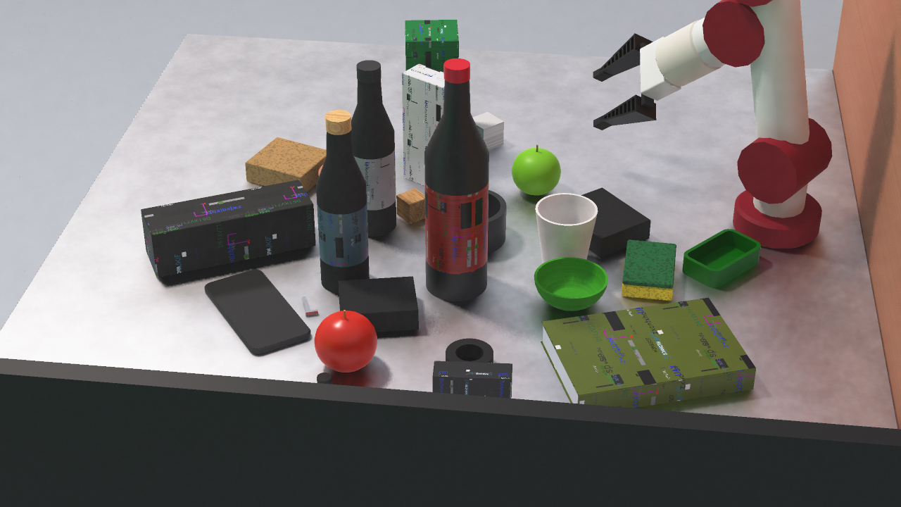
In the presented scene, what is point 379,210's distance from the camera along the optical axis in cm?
197.7

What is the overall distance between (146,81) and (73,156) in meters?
0.404

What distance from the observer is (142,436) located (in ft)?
4.051

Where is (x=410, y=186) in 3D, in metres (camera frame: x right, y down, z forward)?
(-0.055, -0.091, 2.103)

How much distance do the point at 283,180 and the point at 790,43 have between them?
2.273 ft

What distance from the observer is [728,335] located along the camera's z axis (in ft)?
5.795

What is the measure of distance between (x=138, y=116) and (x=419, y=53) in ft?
1.564

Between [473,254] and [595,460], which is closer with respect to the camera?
[595,460]

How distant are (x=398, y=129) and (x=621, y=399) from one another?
0.699 meters

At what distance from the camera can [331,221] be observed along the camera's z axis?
183.2 cm

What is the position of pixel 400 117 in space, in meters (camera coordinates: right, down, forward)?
(-0.073, -0.201, 2.271)

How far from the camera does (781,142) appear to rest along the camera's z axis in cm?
191.2

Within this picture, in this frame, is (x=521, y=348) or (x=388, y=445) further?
(x=521, y=348)

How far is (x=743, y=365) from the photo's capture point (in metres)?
1.720

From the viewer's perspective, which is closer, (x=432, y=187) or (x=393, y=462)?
(x=393, y=462)

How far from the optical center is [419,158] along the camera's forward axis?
2086 millimetres

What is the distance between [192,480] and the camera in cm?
125.4
